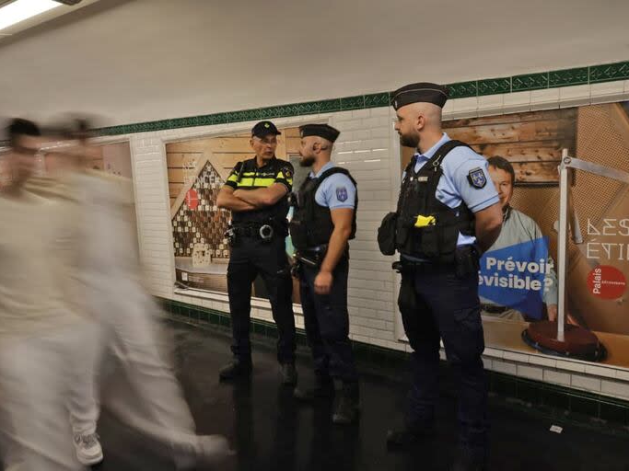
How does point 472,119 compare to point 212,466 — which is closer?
point 212,466

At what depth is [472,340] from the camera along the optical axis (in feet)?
7.43

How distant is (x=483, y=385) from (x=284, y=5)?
274cm

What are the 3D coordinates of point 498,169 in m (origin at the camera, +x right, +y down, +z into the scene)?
(1.23, -0.44, 3.02)

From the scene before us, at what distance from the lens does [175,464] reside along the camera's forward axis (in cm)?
254

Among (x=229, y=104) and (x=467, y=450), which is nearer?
(x=467, y=450)

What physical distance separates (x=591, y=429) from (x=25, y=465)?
120 inches

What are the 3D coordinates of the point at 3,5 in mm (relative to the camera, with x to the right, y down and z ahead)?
(-2225, -1649, 3160)

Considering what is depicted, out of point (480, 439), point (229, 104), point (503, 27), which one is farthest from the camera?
point (229, 104)

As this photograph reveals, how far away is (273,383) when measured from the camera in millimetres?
3577

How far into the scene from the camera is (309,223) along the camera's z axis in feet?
9.91

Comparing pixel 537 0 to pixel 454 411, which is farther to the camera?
pixel 454 411

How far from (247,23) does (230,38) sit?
298mm

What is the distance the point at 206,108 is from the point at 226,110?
297 millimetres

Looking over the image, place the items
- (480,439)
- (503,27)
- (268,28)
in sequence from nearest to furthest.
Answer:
(480,439), (503,27), (268,28)

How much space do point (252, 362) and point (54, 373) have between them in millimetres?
2309

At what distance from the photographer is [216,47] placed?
3816 millimetres

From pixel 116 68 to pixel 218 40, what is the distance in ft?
4.72

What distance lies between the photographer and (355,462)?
2548mm

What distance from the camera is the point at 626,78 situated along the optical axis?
2567 mm

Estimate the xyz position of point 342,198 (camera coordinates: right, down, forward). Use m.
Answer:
(0.17, -0.24, 2.85)

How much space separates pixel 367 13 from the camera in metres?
3.02

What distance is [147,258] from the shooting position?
560cm
